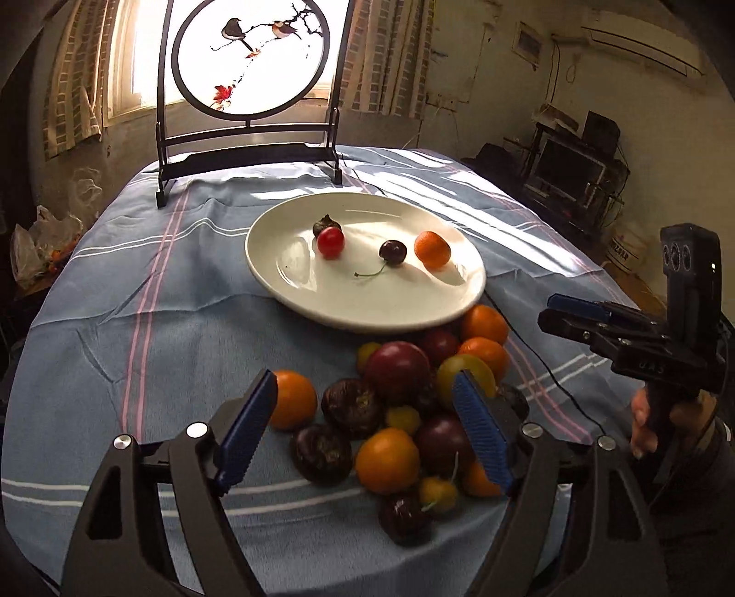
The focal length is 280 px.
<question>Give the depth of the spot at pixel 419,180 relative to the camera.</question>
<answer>I'd say 61.1 cm.</answer>
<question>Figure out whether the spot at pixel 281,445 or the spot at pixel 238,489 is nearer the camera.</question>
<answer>Should be the spot at pixel 238,489.</answer>
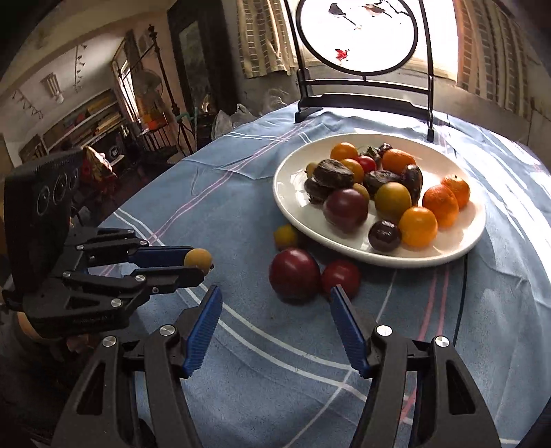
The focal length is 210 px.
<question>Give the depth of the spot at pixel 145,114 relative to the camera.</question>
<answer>I'd say 224.3 cm.</answer>
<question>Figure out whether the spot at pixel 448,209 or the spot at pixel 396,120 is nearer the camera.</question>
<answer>Should be the spot at pixel 448,209.</answer>
